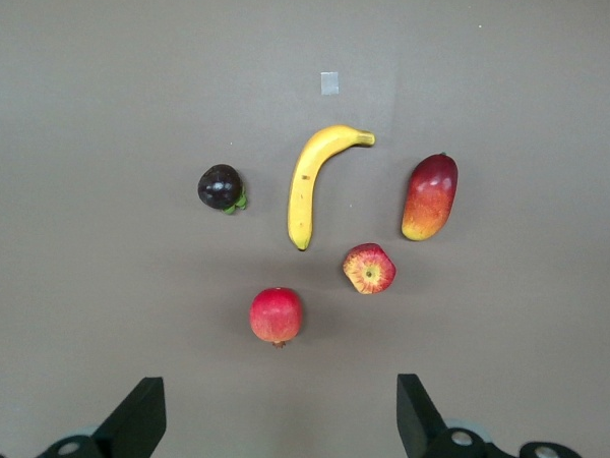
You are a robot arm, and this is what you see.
The straight-line distance between the surface at (202,351) and the surface at (207,381) is 5.2 centimetres.
The distance from the surface at (326,336) to the surface at (586,95) is 50.4 centimetres.
Taking depth into account, the surface at (506,394) and the surface at (96,2) are 84.2 centimetres apart.
From the viewpoint of this photo, the surface at (586,95) is 53.8 centimetres away.
The z-distance from the camera to the surface at (202,351) is 62.6 centimetres.
From the camera's viewpoint, the farther of the surface at (205,178) and the surface at (207,381) is the surface at (207,381).
Measured from the camera, the surface at (506,394) is 61.3 centimetres away.
The distance from the camera to the surface at (96,2) is 55.0 centimetres.
